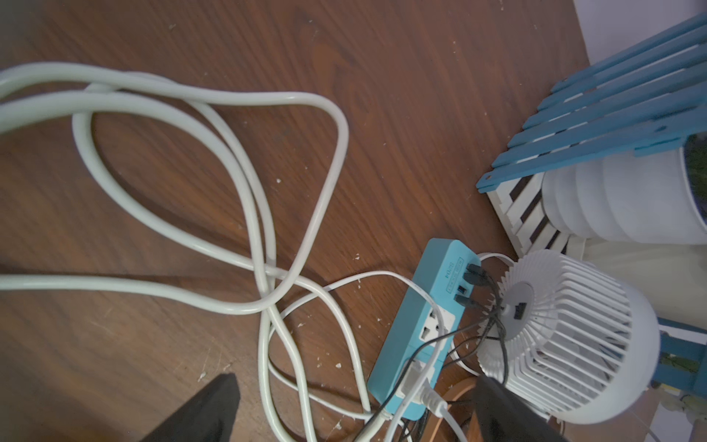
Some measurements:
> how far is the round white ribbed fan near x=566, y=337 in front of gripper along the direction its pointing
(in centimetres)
6.4cm.
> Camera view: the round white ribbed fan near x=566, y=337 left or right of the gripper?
Right.
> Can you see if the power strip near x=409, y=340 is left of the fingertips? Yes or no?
No.
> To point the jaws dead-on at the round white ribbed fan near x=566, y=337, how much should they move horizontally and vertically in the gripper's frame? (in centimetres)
Right: 15.5cm; down: 5.8cm.
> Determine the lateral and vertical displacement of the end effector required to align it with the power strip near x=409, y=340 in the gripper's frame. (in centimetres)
Right: 5.1cm; down: 9.4cm.
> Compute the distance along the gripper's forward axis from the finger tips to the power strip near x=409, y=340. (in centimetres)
9.2cm.
